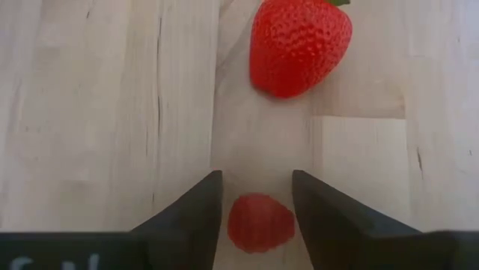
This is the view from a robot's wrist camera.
- sideways offset the small red raspberry at (260, 223) vs gripper
Give it in millimeters.
- 1mm left.
- Test item: indicate whether the red strawberry at (300, 45) is located left or right of the gripper.
- Right.
- Up or down from the gripper's aim in the wrist cam: how far to the small red raspberry at (260, 223)? Give it in millimeters.
- 14mm down.
- Robot, how far up or down in your own frame do you need to shift to line up with the red strawberry at (300, 45)? Give it in millimeters.
- 56mm up.
